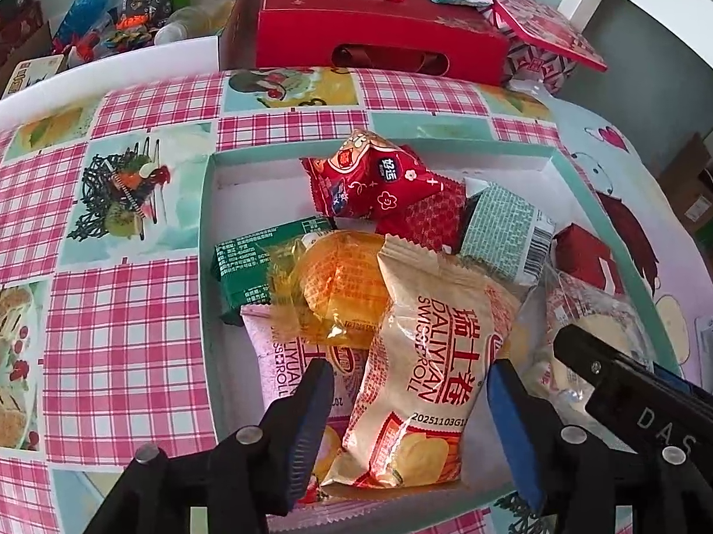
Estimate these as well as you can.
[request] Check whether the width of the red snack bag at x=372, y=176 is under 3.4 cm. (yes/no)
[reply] No
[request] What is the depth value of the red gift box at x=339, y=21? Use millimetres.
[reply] From where the picture was taken, the red gift box at x=339, y=21 is about 327 mm away.
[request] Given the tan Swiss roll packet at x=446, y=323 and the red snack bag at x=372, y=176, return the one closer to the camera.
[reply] Between the tan Swiss roll packet at x=446, y=323 and the red snack bag at x=372, y=176, the one closer to the camera is the tan Swiss roll packet.
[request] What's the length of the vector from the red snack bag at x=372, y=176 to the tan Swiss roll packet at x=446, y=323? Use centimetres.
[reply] The tan Swiss roll packet at x=446, y=323 lies at a distance from the red snack bag at x=372, y=176 of about 11.5 cm.
